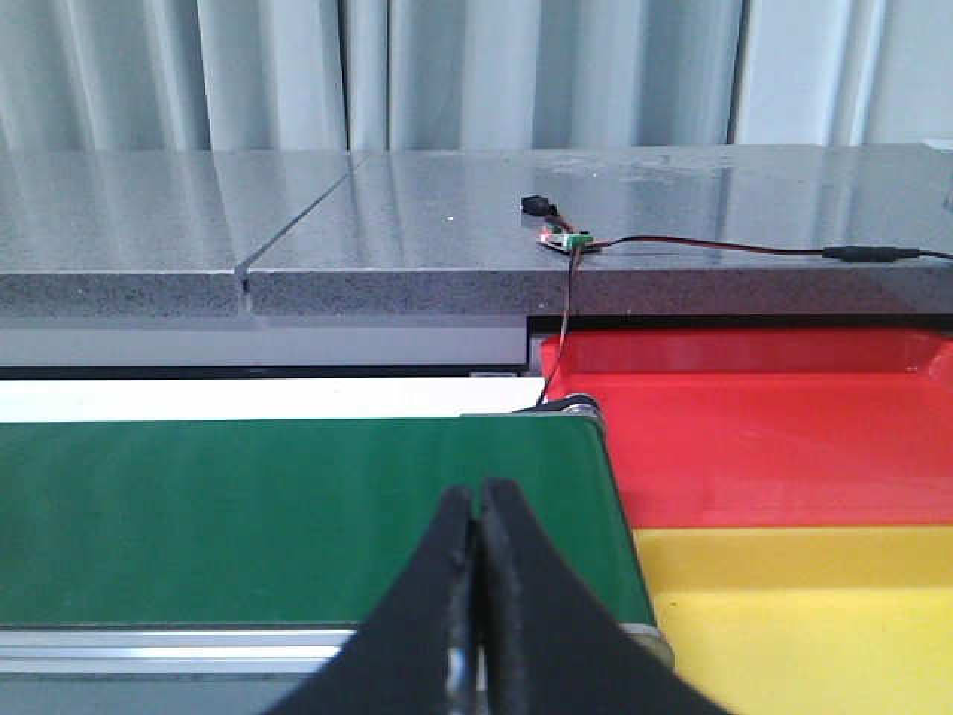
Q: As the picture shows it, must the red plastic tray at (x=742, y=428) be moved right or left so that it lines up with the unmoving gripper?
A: left
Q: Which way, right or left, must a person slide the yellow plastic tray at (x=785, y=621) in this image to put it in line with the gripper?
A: left
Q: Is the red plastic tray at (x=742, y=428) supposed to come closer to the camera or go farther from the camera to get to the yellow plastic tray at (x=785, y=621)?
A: closer
